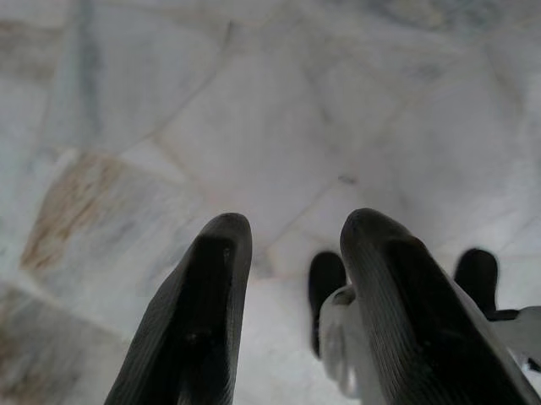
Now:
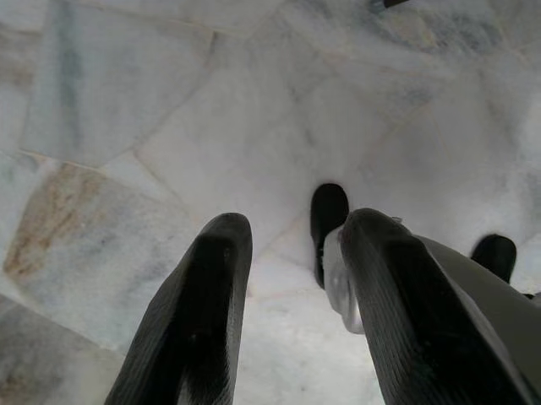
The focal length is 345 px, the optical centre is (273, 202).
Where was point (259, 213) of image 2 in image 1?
[279, 192]
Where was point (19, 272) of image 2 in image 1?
[38, 264]
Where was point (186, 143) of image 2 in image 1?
[205, 127]
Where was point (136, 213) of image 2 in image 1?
[156, 198]
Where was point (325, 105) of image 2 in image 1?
[339, 84]
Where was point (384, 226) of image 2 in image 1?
on the gripper
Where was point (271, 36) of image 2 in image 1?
[284, 23]
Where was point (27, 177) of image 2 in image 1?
[46, 169]
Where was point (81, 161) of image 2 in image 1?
[101, 150]
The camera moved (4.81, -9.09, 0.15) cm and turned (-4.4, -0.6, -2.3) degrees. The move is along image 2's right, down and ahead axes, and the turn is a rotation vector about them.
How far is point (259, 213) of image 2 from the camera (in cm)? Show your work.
In image 1: (279, 192)
Lens distortion: small
With the camera's turn undone = (279, 192) rotated by (4.4, 0.6, 2.3) degrees = (284, 166)
Disparity in y = 166 − 213 = -47 px
Pixels from centre = 166 − 202 = -36 px
Depth = (focal length × move down − pixels from centre × move ahead) / disparity = (345 × (-9.09) − (-36) × 0.15) / (-47) = (-3136.05 − (-5.4)) / (-47) = -3130.65 / (-47) = 66.6 cm
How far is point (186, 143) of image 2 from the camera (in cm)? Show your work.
In image 1: (205, 127)
Lens distortion: small
With the camera's turn undone = (205, 127) rotated by (4.4, 0.6, 2.3) degrees = (211, 96)
Disparity in y = 96 − 143 = -47 px
Pixels from centre = 96 − 202 = -106 px
Depth = (focal length × move down − pixels from centre × move ahead) / disparity = (345 × (-9.09) − (-106) × 0.15) / (-47) = (-3136.05 − (-15.9)) / (-47) = -3120.15 / (-47) = 66.4 cm
